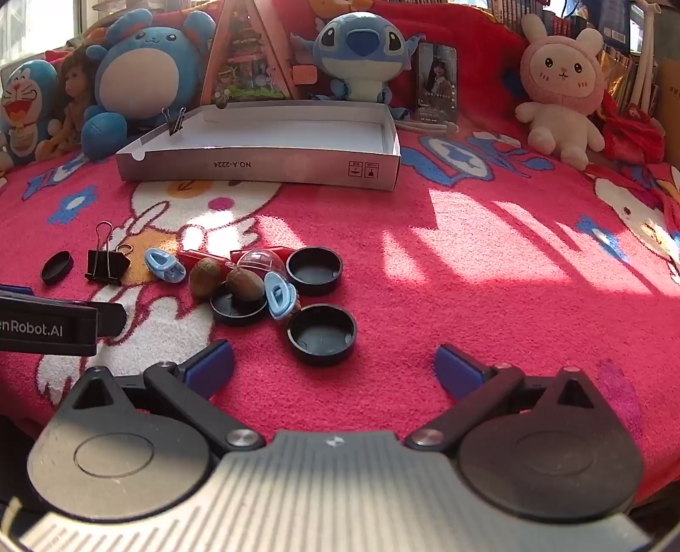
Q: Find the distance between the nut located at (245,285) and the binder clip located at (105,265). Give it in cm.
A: Approximately 11.1 centimeters.
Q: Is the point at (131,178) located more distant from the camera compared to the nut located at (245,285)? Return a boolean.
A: True
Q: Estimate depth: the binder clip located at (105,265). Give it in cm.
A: 17.8 centimeters or so.
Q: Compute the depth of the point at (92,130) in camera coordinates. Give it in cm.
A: I'd estimate 32.8 centimeters.
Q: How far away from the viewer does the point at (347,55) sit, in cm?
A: It's 38.9 centimeters away.
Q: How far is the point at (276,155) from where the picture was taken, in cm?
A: The camera is 26.7 centimeters from the point at (276,155).
